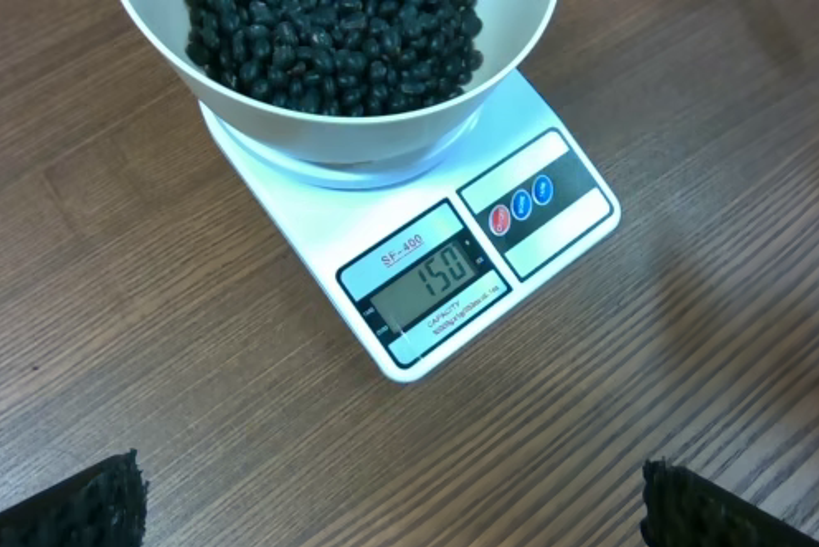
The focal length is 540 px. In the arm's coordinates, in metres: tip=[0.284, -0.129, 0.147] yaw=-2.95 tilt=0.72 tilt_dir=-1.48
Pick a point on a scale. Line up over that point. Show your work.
Scale: pixel (435, 232)
Where the gripper would land: (374, 459)
Offset right in the image ≈ 0.025 m
Offset up in the image ≈ 0.104 m
Image right, in the arm's axes = (cos(yaw), sin(yaw)) = (cos(-2.95), sin(-2.95)) = (-0.982, -0.190)
Image up, in the arm's axes = (-sin(yaw), cos(yaw)) = (0.190, -0.982)
Move = offset right × image right + offset up × image up = 0.025 × (-0.982, -0.190) + 0.104 × (0.190, -0.982) = (-0.005, -0.107) m
Target = tip + move = (0.284, -0.129) + (-0.005, -0.107) = (0.279, -0.236) m
Length of the move = √((-0.005)² + (-0.107)²) = 0.107 m
Lined up already (within 0.02 m)? 0.107 ≥ 0.02, so no
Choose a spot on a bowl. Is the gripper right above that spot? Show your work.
Bowl: pixel (322, 139)
Where the gripper would land: (374, 459)
Offset right in the image ≈ -0.023 m
Offset up in the image ≈ 0.110 m
Image right, in the arm's axes = (cos(yaw), sin(yaw)) = (cos(-2.95), sin(-2.95)) = (-0.982, -0.190)
Image up, in the arm's axes = (-sin(yaw), cos(yaw)) = (0.190, -0.982)
Move = offset right × image right + offset up × image up = -0.023 × (-0.982, -0.190) + 0.110 × (0.190, -0.982) = (0.043, -0.104) m
Target = tip + move = (0.284, -0.129) + (0.043, -0.104) = (0.327, -0.233) m
Length of the move = √(0.043² + (-0.104)²) = 0.113 m
Lined up (within 0.02 m)? 0.113 ≥ 0.02, so no
